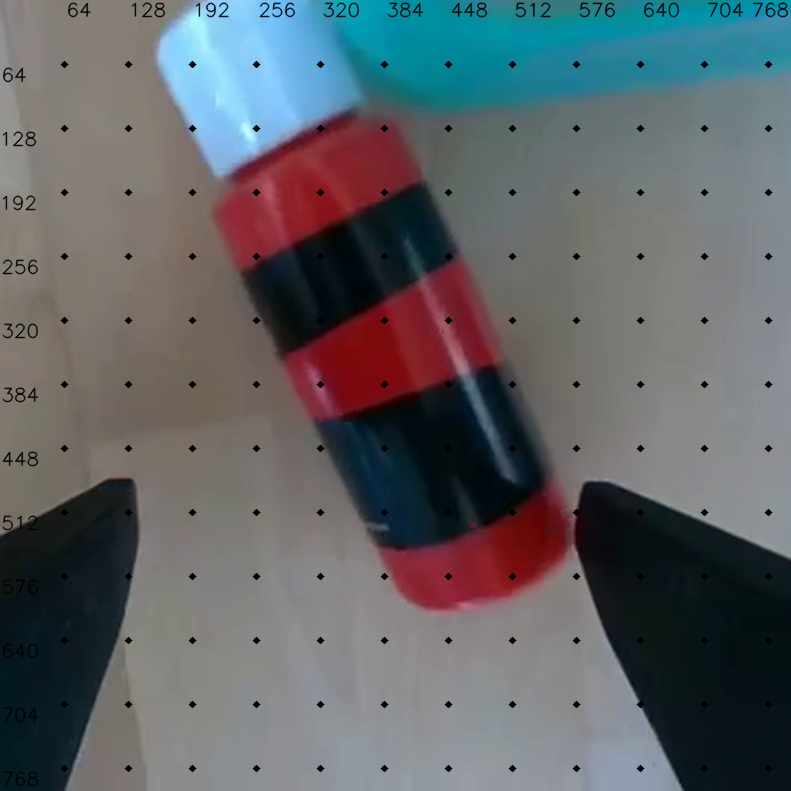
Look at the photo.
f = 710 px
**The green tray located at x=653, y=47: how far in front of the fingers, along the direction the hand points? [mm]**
46 millimetres.

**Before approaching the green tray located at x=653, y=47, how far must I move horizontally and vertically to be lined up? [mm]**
Right: 54 millimetres / up: 69 millimetres.

